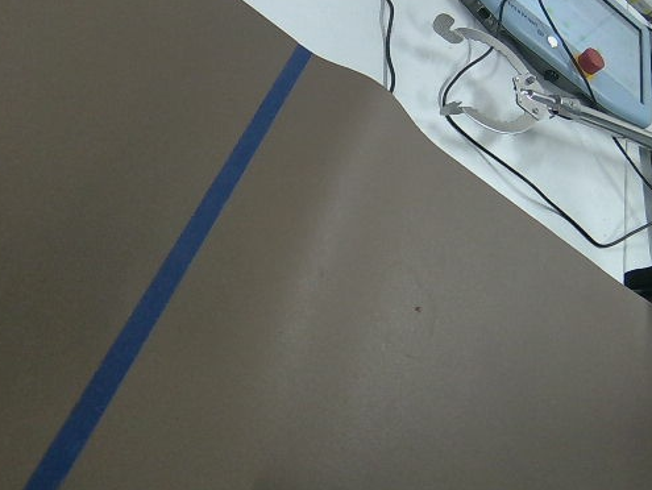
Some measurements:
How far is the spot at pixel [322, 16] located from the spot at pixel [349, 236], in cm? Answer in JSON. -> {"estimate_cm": 30.7}
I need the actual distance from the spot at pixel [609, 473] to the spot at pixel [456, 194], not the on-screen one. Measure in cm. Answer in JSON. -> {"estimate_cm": 18.2}
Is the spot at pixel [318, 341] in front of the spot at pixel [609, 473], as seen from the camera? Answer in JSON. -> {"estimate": true}
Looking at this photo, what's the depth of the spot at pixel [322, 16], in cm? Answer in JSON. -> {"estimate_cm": 55.1}
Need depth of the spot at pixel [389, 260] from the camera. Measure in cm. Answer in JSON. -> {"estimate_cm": 32.9}
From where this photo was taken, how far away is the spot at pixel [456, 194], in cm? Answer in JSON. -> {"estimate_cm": 37.8}
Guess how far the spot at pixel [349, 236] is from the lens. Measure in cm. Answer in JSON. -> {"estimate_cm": 32.2}
